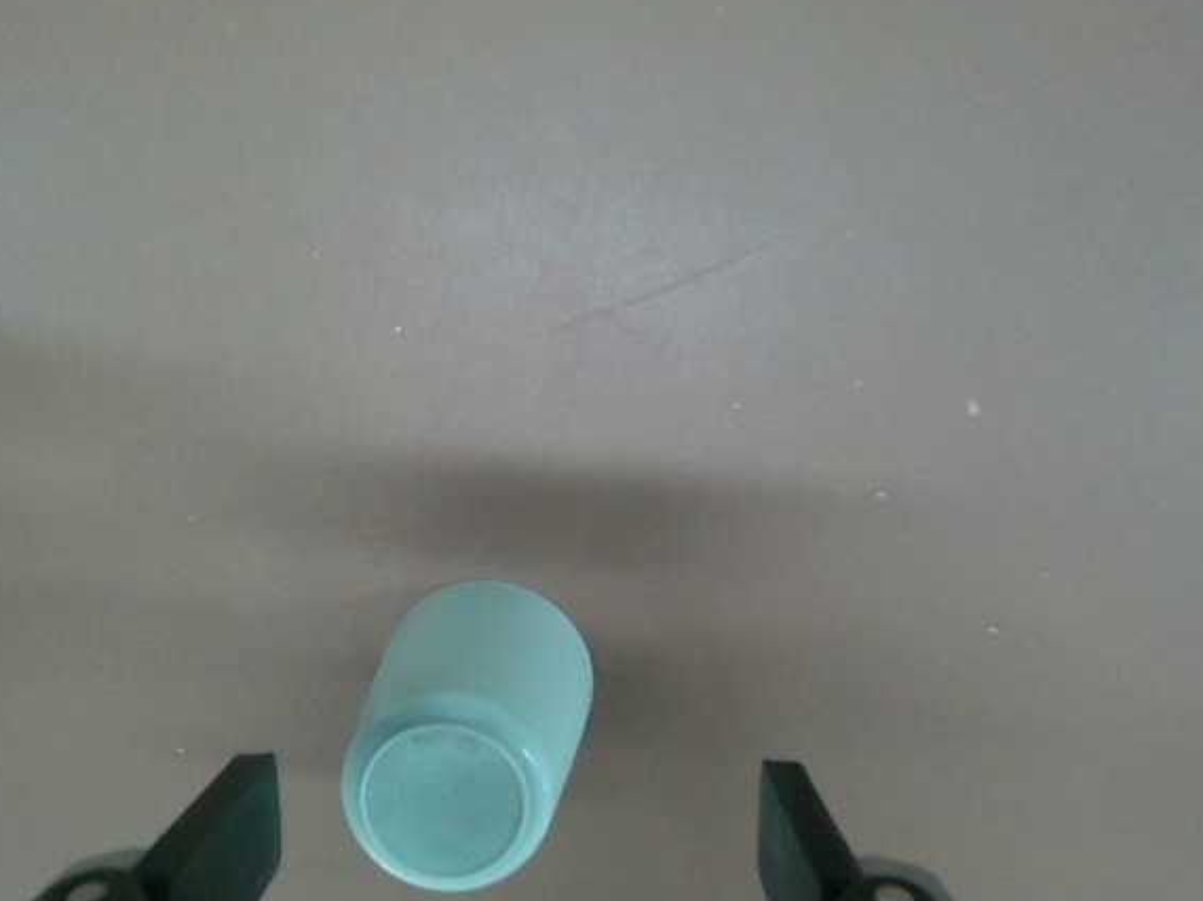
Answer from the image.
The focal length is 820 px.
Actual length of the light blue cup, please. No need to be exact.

About 10 cm.

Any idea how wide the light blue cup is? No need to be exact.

About 6 cm.

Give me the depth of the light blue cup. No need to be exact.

About 21 cm.

